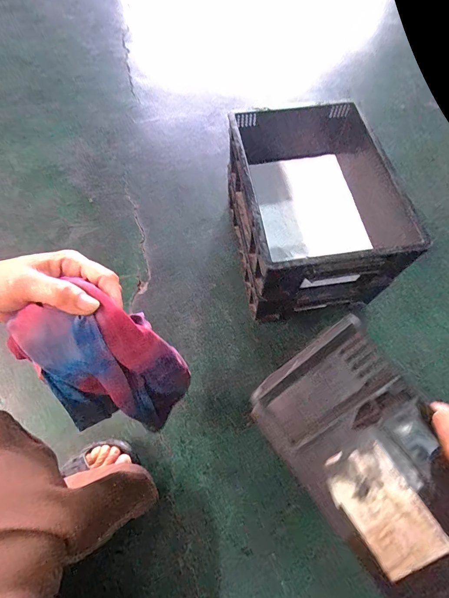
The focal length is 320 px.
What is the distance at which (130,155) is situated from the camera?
816mm

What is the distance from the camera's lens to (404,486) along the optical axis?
233 millimetres

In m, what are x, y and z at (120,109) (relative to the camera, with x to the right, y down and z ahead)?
(-0.312, -0.566, 0.943)

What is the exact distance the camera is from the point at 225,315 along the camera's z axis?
64.1 cm

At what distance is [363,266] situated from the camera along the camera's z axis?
1.472 feet

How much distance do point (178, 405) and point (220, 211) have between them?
1.466 ft

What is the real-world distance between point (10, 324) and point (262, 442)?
443 mm

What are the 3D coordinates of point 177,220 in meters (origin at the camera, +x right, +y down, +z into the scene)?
(-0.111, -0.185, 0.744)

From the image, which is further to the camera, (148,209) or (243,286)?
(148,209)

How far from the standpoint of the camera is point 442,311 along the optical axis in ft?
2.044

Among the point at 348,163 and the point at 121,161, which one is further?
the point at 121,161

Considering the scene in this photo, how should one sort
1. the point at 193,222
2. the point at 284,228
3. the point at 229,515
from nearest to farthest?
the point at 229,515, the point at 284,228, the point at 193,222

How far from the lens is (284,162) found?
669 mm

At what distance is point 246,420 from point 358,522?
0.319 meters

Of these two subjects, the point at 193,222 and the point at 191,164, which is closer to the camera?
the point at 193,222

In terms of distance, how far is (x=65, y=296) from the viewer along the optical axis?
0.737 feet

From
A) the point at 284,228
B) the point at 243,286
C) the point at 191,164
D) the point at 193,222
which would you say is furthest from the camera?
the point at 191,164

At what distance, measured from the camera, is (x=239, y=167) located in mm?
539

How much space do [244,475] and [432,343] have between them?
17.08 inches

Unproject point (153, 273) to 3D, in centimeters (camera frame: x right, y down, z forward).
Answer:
(-15.5, -5.5, 68.3)

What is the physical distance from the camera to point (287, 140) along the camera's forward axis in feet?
2.065

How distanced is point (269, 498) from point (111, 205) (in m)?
0.702

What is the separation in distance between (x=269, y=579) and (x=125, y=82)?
1176 millimetres
